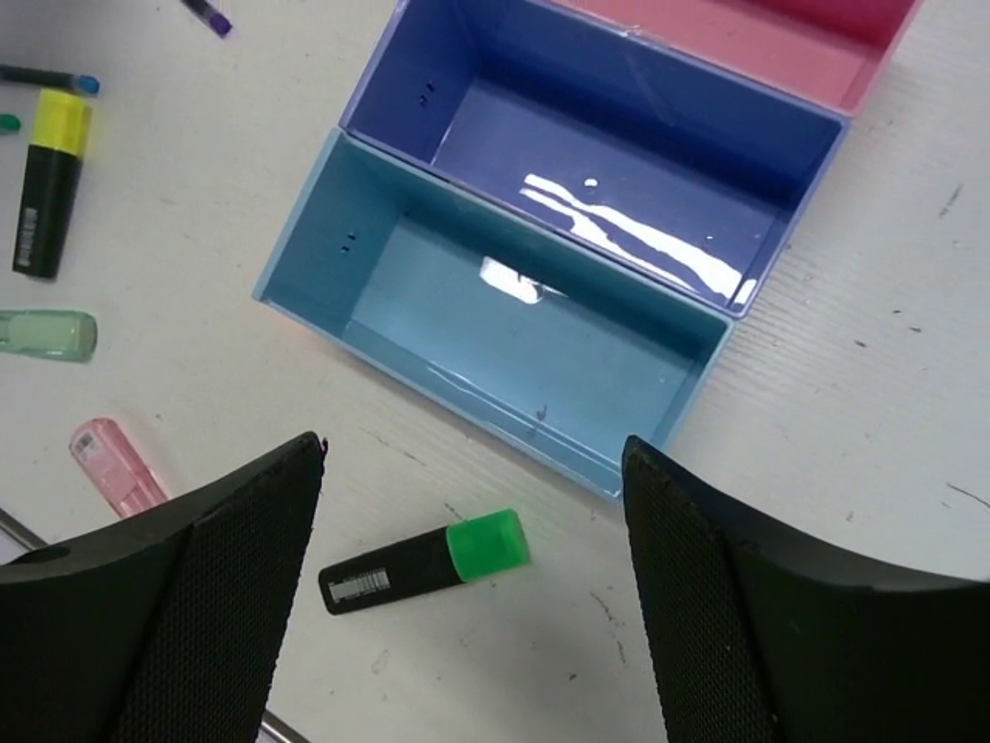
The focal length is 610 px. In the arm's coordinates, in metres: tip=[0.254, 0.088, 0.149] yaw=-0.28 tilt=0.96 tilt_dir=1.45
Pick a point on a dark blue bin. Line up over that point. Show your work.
Dark blue bin: at (678, 166)
Going straight down, the gripper lands at: (526, 437)
Gap right in the picture ≈ 0.059 m
Gap up in the picture ≈ 0.121 m
Picture right, in the arm's axes = (cos(yaw), sin(yaw)) = (cos(-0.28), sin(-0.28)) = (0.961, -0.276)
Picture up, in the arm's axes = (-sin(yaw), cos(yaw)) = (0.276, 0.961)
Move = gap right × picture right + gap up × picture up = 0.059 × (0.961, -0.276) + 0.121 × (0.276, 0.961) = (0.090, 0.100) m
Goal = tip + move = (0.254, 0.088) + (0.090, 0.100) = (0.344, 0.188) m
Length of the move = √(0.090² + 0.100²) = 0.135 m
Lined up already (within 0.02 m)? 0.135 ≥ 0.02, so no
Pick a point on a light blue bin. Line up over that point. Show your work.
Light blue bin: at (548, 344)
Going straight down, the gripper lands at: (526, 437)
Gap right in the picture ≈ 0.000 m
Gap up in the picture ≈ 0.041 m
Picture right, in the arm's axes = (cos(yaw), sin(yaw)) = (cos(-0.28), sin(-0.28)) = (0.961, -0.276)
Picture up, in the arm's axes = (-sin(yaw), cos(yaw)) = (0.276, 0.961)
Move = gap right × picture right + gap up × picture up = 0.000 × (0.961, -0.276) + 0.041 × (0.276, 0.961) = (0.011, 0.039) m
Goal = tip + move = (0.254, 0.088) + (0.011, 0.039) = (0.265, 0.127) m
Length of the move = √(0.011² + 0.039²) = 0.041 m
Lined up already (within 0.02 m)? 0.041 ≥ 0.02, so no
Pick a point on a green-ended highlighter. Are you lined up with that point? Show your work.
Green-ended highlighter: at (50, 333)
Going straight down, the gripper lands at: (526, 437)
Gap right in the picture ≈ -0.282 m
Gap up in the picture ≈ 0.053 m
Picture right, in the arm's axes = (cos(yaw), sin(yaw)) = (cos(-0.28), sin(-0.28)) = (0.961, -0.276)
Picture up, in the arm's axes = (-sin(yaw), cos(yaw)) = (0.276, 0.961)
Move = gap right × picture right + gap up × picture up = -0.282 × (0.961, -0.276) + 0.053 × (0.276, 0.961) = (-0.256, 0.129) m
Goal = tip + move = (0.254, 0.088) + (-0.256, 0.129) = (-0.002, 0.217) m
Length of the move = √((-0.256)² + 0.129²) = 0.287 m
Lined up (within 0.02 m)? 0.287 ≥ 0.02, so no
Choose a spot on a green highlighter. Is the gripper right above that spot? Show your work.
Green highlighter: at (469, 550)
Going straight down, the gripper lands at: (526, 437)
Gap right in the picture ≈ -0.035 m
Gap up in the picture ≈ -0.054 m
Picture right, in the arm's axes = (cos(yaw), sin(yaw)) = (cos(-0.28), sin(-0.28)) = (0.961, -0.276)
Picture up, in the arm's axes = (-sin(yaw), cos(yaw)) = (0.276, 0.961)
Move = gap right × picture right + gap up × picture up = -0.035 × (0.961, -0.276) + (-0.054) × (0.276, 0.961) = (-0.049, -0.042) m
Goal = tip + move = (0.254, 0.088) + (-0.049, -0.042) = (0.205, 0.046) m
Length of the move = √((-0.049)² + (-0.042)²) = 0.065 m
Lined up (within 0.02 m)? 0.065 ≥ 0.02, so no
